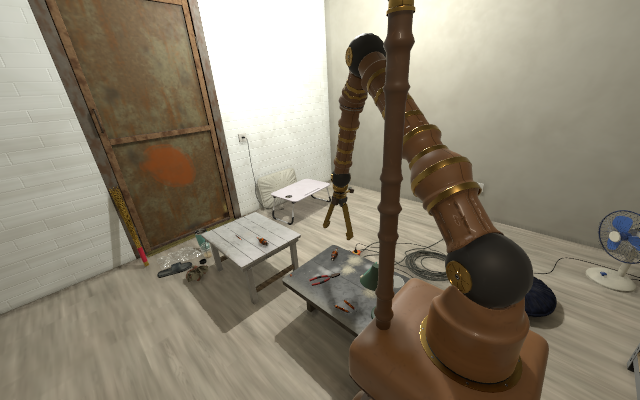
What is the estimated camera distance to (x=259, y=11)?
2.49m

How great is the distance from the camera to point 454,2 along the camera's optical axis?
2155mm

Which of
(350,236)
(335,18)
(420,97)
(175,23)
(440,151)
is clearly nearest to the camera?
(440,151)

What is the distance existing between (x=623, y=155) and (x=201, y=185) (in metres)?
3.37

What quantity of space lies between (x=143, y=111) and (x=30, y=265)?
134.1cm

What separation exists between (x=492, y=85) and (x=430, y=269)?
1.63 metres

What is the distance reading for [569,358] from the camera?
1262 mm

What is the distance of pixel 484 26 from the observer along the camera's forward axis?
81.50 inches

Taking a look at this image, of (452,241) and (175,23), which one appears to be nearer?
(452,241)

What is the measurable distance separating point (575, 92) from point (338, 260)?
2.08 metres

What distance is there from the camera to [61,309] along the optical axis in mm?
1761

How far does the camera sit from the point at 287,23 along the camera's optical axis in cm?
273.4

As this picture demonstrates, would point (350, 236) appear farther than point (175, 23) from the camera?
No

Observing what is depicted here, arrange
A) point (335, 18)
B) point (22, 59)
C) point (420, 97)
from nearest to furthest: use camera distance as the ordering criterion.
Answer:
point (22, 59), point (420, 97), point (335, 18)

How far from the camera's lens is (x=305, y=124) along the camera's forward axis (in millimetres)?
3252

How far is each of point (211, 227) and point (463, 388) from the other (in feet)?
8.52

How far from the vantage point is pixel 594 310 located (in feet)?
4.94

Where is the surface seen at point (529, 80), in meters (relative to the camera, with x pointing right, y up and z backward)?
(1.623, 0.926, -1.987)

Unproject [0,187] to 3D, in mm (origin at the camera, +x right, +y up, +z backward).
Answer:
(-2002, 78, -1607)

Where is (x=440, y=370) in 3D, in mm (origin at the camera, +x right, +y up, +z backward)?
(262, -371, -558)

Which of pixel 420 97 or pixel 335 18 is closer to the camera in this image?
pixel 420 97

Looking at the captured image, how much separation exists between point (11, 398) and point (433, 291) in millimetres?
2016

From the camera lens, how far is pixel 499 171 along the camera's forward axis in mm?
2324
